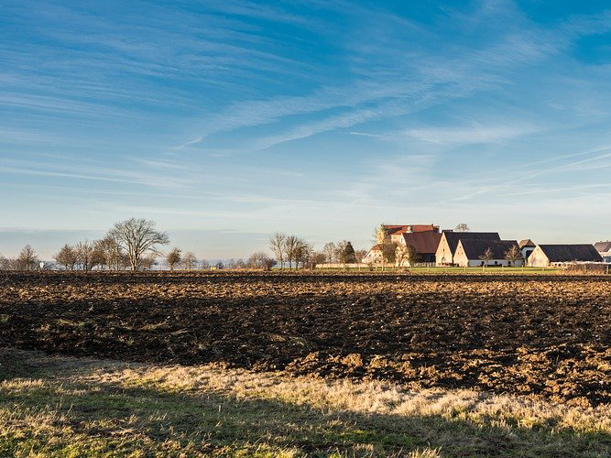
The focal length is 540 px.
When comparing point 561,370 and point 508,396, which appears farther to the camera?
point 561,370

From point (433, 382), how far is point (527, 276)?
51.3 metres

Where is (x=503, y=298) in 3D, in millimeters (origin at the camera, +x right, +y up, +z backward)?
(10576, -3707, -28922)

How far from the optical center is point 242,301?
2625 cm

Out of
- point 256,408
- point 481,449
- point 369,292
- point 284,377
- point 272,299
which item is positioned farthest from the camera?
point 369,292

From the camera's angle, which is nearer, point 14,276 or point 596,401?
point 596,401

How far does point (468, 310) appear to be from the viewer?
2294cm

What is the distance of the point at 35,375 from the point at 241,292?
780 inches

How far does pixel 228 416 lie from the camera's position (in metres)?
8.25

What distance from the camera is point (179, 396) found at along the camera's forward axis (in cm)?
1008

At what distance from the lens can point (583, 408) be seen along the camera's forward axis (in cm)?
908

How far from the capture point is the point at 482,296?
30.0 metres

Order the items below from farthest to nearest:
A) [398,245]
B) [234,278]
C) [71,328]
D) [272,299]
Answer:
[398,245], [234,278], [272,299], [71,328]

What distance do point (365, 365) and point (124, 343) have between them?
728 cm

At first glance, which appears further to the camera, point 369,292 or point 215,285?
point 215,285

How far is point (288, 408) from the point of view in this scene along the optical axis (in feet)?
29.7

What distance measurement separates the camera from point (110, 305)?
24.6m

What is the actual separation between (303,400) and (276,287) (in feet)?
91.6

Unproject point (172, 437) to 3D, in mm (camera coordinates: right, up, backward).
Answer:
(-1680, -2638, -6862)

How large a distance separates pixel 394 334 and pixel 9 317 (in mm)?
14010

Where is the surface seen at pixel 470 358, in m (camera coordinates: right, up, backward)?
(3.96, -3.12, -12.99)

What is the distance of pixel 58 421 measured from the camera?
7416 mm

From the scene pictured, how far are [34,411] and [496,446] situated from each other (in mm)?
6551
